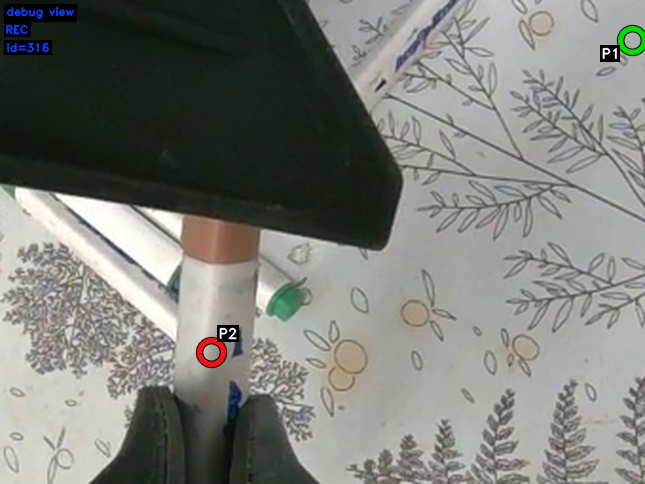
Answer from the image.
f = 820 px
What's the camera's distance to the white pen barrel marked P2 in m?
0.132 m

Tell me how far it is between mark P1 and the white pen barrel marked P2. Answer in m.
0.187 m

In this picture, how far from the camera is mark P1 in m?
0.263 m

